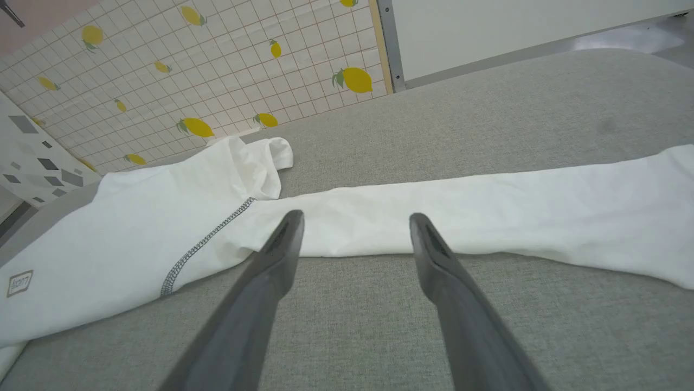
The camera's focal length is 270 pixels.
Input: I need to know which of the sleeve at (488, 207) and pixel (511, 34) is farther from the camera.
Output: Pixel (511, 34).
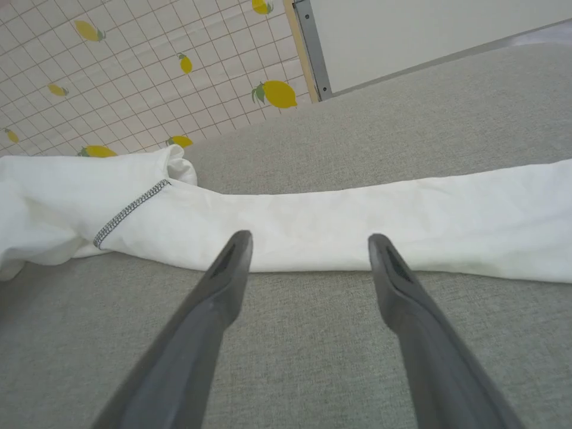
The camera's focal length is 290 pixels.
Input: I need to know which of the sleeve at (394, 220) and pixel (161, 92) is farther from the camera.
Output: Pixel (161, 92).
